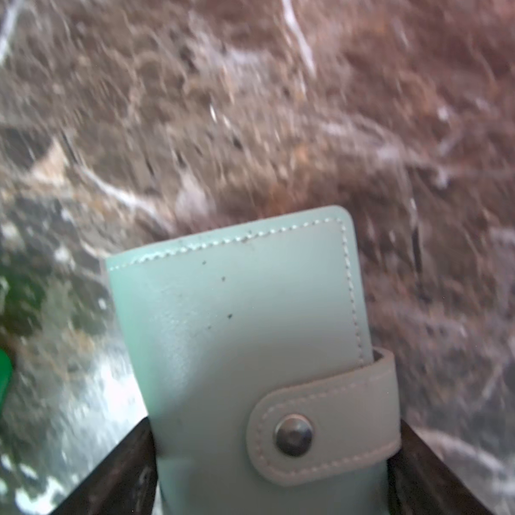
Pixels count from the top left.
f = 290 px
### Give me a length estimate for the strap @ (342, 401). No need to be exact.
4 centimeters.

### the depth at the snap @ (294, 434)? No need to be exact.
8 centimeters.

### Say which is more distant from the camera: the table @ (485, 133) or the strap @ (342, 401).
The table.

### What's the distance between the table @ (485, 133) and the card holder @ (239, 312)? No need to be exact.
10 centimeters.

